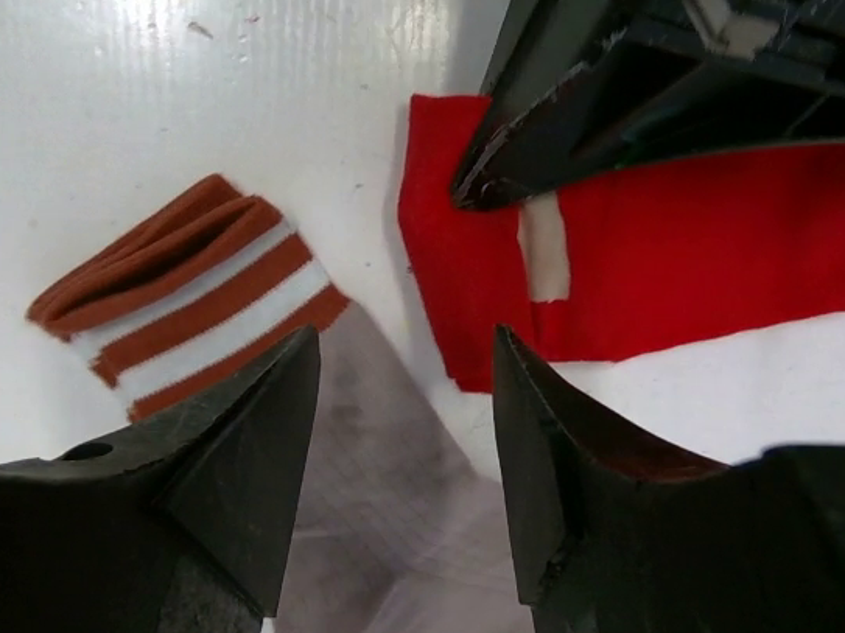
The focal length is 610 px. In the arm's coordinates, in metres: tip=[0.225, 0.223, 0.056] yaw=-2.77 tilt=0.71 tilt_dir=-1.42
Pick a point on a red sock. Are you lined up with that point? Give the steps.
Red sock: pixel (701, 248)
Going straight down, the gripper lands at: (382, 297)
Offset right in the picture ≈ 0.107 m
Offset up in the picture ≈ 0.014 m
Picture right, in the arm's axes = (cos(yaw), sin(yaw)) = (cos(-2.77), sin(-2.77)) = (-0.932, -0.363)
Picture up, in the arm's axes = (-sin(yaw), cos(yaw)) = (0.363, -0.932)
Move = offset right * picture right + offset up * picture up = 0.107 * (-0.932, -0.363) + 0.014 * (0.363, -0.932) = (-0.095, -0.052) m
Target = tip + move = (0.225, 0.223) + (-0.095, -0.052) = (0.130, 0.171) m
Distance to move = sqrt((-0.095)^2 + (-0.052)^2) = 0.108 m
Lined up (within 0.02 m)? 0.108 >= 0.02, so no
